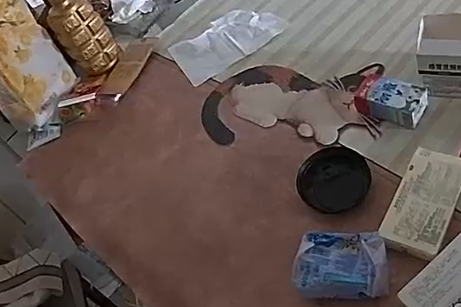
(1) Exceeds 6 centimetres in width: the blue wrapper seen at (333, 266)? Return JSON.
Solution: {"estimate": true}
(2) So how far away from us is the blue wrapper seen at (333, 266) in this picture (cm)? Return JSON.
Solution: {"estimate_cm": 54.9}
